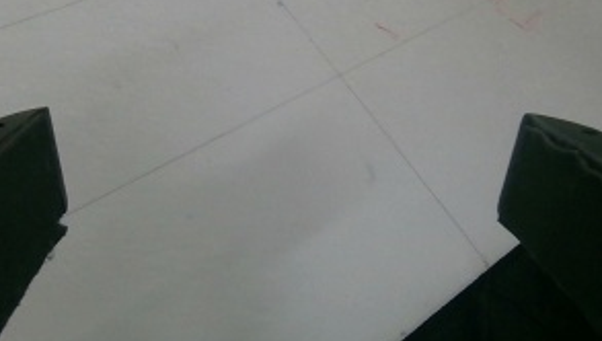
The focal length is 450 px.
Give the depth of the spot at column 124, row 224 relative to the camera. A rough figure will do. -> About 17 cm.
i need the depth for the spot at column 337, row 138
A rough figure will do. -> About 20 cm.
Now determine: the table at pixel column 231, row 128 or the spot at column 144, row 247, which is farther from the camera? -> The table at pixel column 231, row 128.
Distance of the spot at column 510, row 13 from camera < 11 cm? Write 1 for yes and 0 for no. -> 0
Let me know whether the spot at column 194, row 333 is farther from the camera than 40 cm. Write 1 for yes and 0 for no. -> 0
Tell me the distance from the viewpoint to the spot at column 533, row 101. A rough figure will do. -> About 24 cm.
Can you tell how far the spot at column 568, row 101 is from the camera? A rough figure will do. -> About 25 cm.
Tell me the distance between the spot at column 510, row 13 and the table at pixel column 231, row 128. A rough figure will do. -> About 18 cm.
